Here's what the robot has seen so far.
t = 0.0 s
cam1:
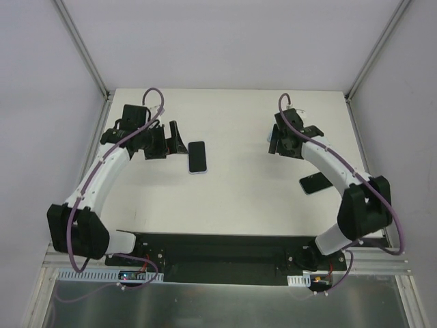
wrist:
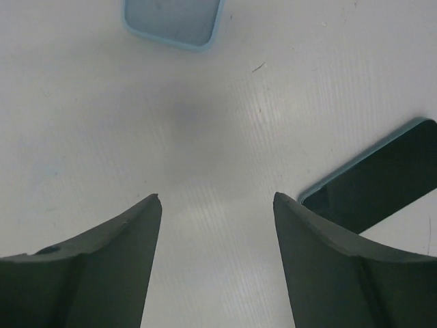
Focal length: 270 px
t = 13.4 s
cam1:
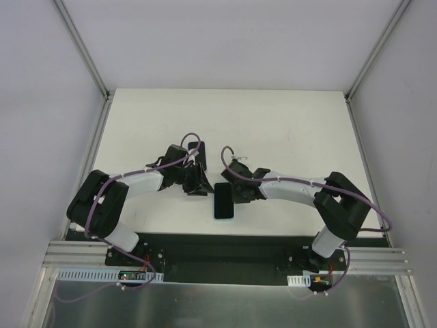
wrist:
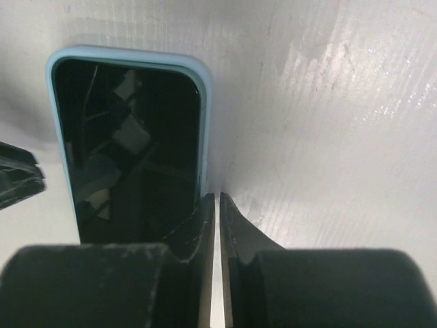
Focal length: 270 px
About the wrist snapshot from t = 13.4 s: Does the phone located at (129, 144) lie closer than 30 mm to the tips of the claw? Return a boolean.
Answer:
false
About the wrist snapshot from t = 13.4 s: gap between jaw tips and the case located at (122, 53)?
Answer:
~87 mm
